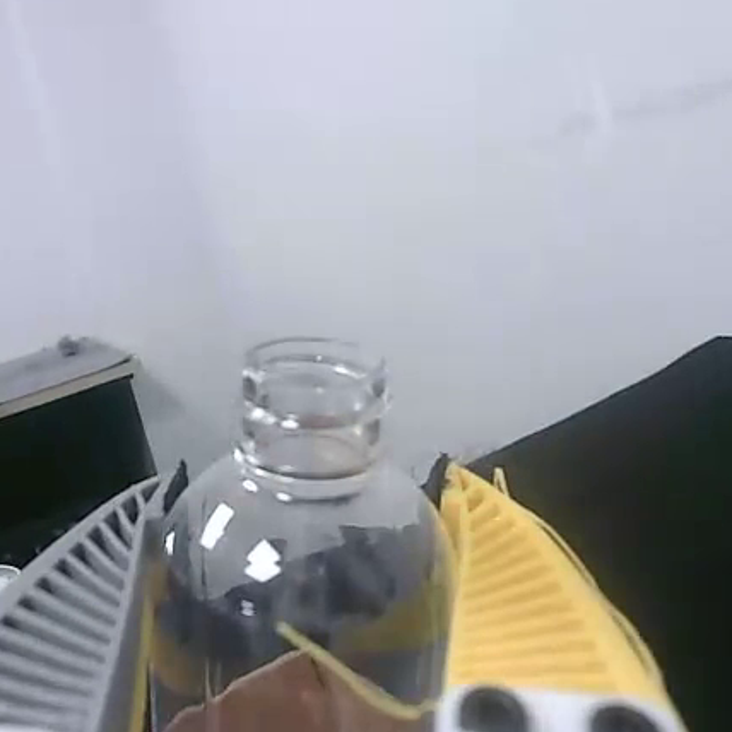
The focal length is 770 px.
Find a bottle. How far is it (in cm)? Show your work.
Location: (301, 573)
Opposite edges: (157, 549), (449, 560)
Size in the image = sqrt((449 - 157)**2 + (560 - 549)**2) = 292 px
Actual size ~ 4.3 cm
Depth = focal length * actual size / size in the image = 770 * 4.3 / 292 = 11.3 cm
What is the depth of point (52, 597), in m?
0.10
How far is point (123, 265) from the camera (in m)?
1.46
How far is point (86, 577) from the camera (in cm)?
10.0
